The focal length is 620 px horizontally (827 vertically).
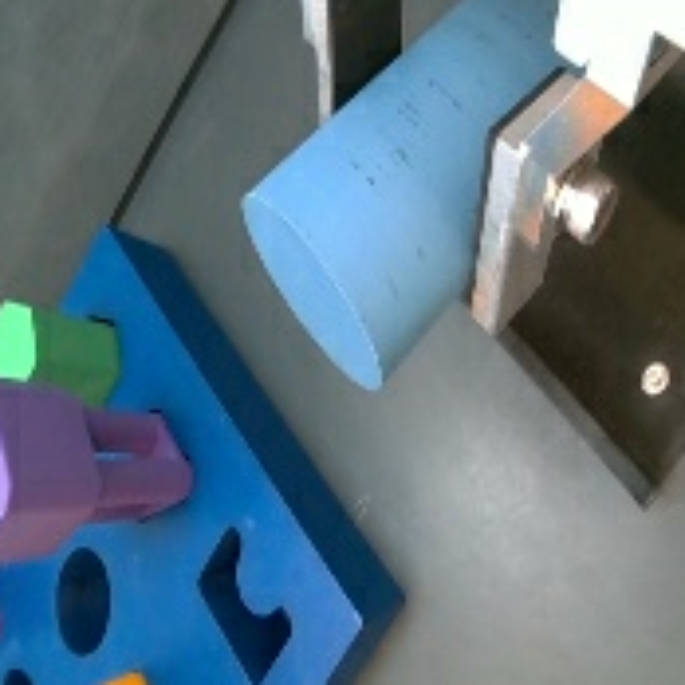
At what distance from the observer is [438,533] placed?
30.4cm

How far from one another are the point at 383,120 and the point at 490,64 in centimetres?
2.8

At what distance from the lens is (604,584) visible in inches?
10.44

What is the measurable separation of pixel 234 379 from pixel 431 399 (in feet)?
0.358

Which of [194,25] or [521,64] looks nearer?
[521,64]

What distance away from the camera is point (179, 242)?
0.404 meters

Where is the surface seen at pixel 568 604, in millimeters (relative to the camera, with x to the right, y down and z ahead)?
(102, 89, 272)

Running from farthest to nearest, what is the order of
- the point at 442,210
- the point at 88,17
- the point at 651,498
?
the point at 88,17
the point at 651,498
the point at 442,210

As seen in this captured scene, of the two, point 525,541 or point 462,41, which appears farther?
point 525,541

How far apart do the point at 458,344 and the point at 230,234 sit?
157 millimetres

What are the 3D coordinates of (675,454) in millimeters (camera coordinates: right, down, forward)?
(141, 36, 251)

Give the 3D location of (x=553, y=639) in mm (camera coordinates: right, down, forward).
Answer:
(96, 101, 273)

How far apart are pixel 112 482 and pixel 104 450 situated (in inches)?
1.16

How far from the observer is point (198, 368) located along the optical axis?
12.78 inches

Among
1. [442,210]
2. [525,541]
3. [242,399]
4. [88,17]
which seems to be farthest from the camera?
[88,17]

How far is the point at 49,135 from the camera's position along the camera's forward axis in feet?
1.323

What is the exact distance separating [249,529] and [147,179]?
0.699 feet

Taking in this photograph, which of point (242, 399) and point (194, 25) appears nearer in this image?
point (242, 399)

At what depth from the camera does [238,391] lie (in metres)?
0.337

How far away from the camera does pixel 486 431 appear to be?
0.297 metres

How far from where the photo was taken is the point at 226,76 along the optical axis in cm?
39.9

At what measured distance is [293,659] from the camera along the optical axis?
279 mm

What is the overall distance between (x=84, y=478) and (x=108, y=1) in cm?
23.9
